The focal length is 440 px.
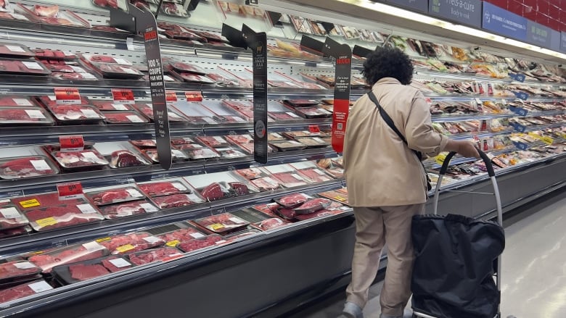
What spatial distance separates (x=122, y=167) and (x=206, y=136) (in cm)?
98

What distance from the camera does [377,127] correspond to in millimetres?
2916

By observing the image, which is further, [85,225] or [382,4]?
[382,4]

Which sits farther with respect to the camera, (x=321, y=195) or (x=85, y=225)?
(x=321, y=195)

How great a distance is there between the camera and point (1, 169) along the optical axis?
2393 millimetres

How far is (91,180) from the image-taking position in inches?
104

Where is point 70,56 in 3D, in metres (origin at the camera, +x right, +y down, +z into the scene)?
(-1.38, -0.66, 2.85)

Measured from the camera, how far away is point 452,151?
2955mm

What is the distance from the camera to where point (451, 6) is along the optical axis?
5.13 m

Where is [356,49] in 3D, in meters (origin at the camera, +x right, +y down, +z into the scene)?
(0.78, -1.16, 4.65)

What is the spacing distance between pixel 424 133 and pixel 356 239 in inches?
38.0

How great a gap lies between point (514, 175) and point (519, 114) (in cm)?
221

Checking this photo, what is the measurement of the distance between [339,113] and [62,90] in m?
2.24

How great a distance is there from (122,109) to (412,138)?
1.95 m

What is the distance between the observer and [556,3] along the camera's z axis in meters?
8.55

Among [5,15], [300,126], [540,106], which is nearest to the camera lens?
[5,15]

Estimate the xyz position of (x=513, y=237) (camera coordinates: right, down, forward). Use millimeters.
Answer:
(2776, 944, 5289)

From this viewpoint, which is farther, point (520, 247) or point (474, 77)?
point (474, 77)

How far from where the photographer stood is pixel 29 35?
2695 millimetres

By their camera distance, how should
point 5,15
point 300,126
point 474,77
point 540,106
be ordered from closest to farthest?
point 5,15, point 300,126, point 474,77, point 540,106

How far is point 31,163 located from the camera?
254cm

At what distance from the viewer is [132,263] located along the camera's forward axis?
7.98ft

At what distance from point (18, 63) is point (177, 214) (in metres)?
1.30
